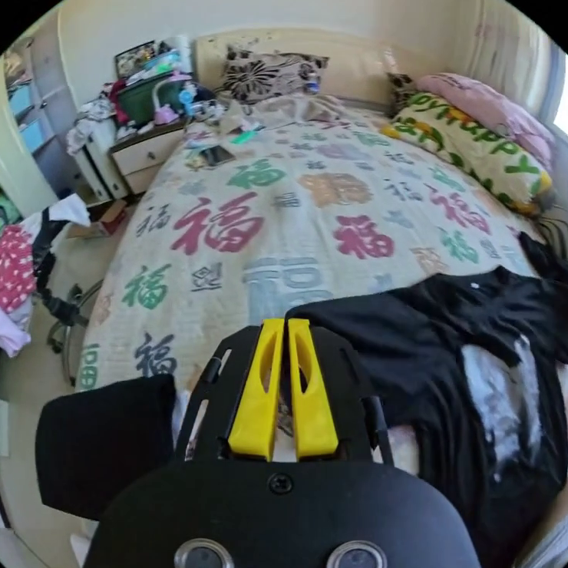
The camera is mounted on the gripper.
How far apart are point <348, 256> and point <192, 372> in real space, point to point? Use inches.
About 14.7 inches
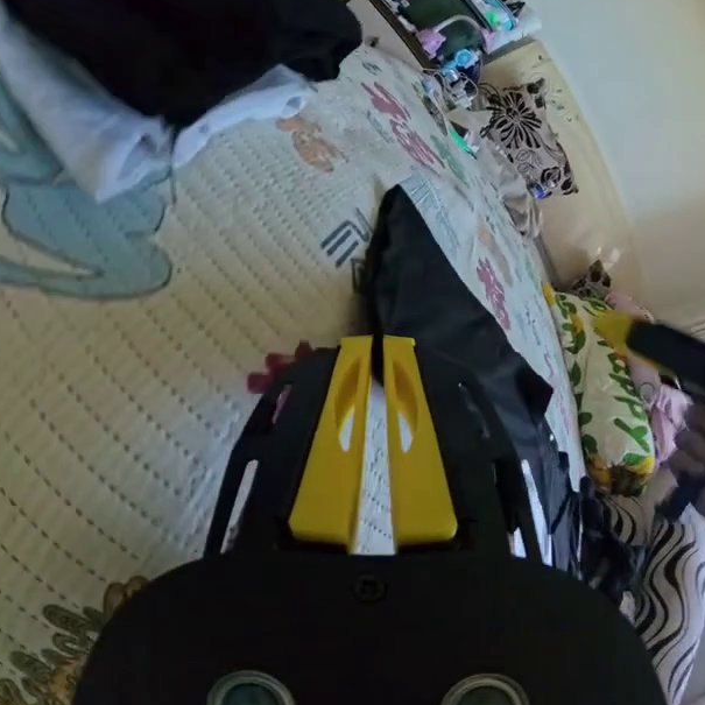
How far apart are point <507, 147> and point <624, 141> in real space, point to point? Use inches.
About 40.4 inches
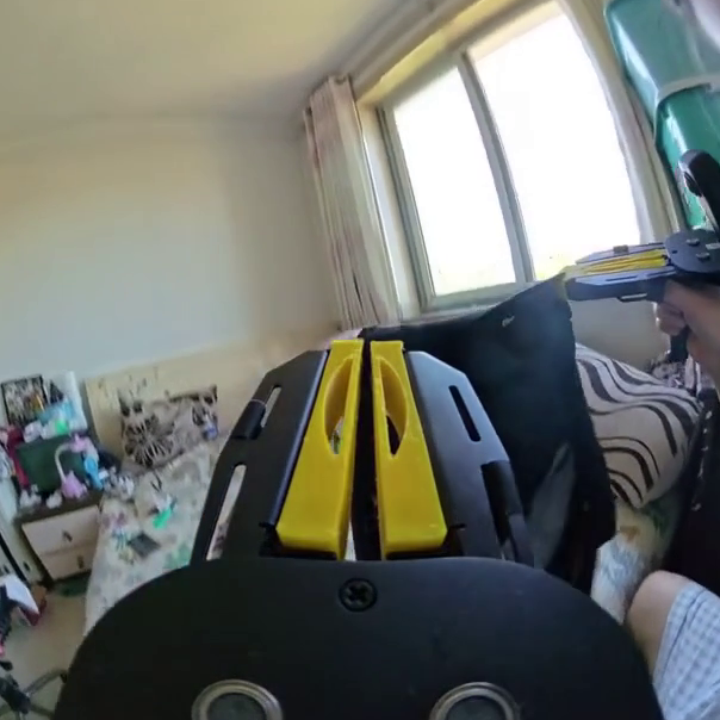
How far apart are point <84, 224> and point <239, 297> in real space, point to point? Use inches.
About 59.7 inches
